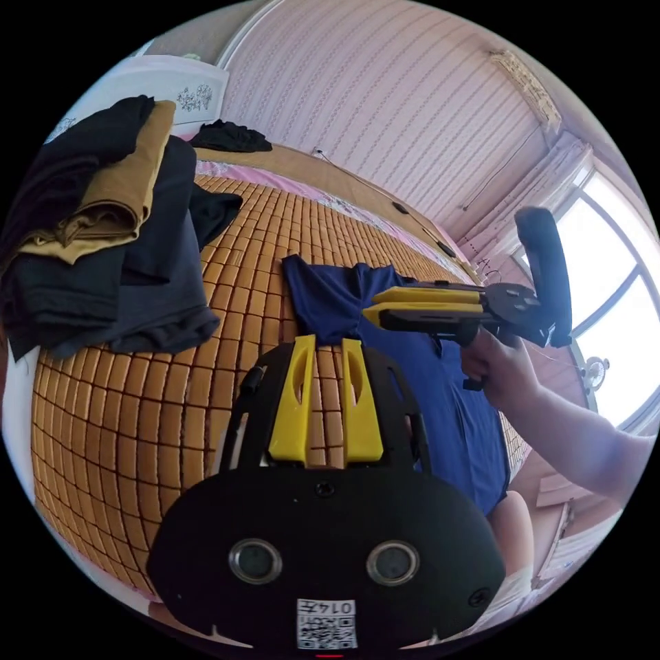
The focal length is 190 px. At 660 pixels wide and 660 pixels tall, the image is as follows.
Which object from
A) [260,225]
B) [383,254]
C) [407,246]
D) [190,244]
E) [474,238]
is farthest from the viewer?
[474,238]

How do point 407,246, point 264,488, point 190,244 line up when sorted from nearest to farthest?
point 264,488 < point 190,244 < point 407,246

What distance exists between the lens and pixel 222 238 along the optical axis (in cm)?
31.8

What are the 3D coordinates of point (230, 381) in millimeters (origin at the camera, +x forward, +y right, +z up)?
(208, -122, -54)

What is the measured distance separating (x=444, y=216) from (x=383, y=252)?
2.016 meters

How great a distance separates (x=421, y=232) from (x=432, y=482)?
4.759 feet

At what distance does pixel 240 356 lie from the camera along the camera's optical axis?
231mm

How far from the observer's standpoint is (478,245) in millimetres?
1799

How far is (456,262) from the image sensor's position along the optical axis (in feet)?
3.991

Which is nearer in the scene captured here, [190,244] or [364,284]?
[190,244]

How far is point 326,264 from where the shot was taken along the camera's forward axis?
413 millimetres

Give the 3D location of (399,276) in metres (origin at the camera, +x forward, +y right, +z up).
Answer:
(0.561, 0.205, 0.187)

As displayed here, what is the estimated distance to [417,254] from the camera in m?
0.797

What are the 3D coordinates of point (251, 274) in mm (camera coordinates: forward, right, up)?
(303, -139, 105)

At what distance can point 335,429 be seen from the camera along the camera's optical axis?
0.236 metres

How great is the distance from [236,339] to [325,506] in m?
0.241

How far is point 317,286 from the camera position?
0.342m

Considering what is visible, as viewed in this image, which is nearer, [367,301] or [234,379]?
[234,379]

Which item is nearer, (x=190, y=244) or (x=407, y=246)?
(x=190, y=244)

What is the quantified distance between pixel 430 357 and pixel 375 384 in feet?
1.265

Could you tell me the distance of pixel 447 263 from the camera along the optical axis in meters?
1.013

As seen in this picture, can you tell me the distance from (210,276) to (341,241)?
1.235ft
